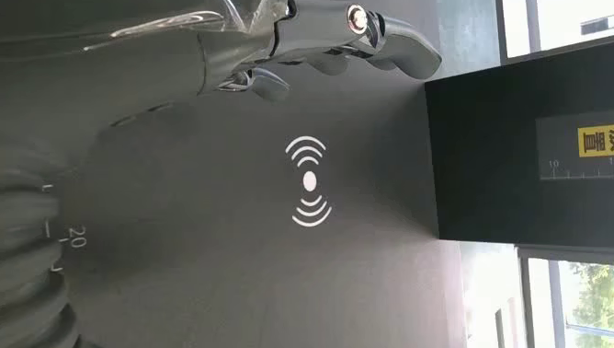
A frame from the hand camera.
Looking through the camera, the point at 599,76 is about 18.5 centimetres away.
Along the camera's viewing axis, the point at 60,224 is 10.5 centimetres out.
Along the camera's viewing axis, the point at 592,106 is 18.8 centimetres out.
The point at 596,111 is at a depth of 18.7 centimetres.
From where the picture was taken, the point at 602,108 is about 18.5 centimetres away.
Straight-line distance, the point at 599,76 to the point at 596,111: 1.7 centimetres.
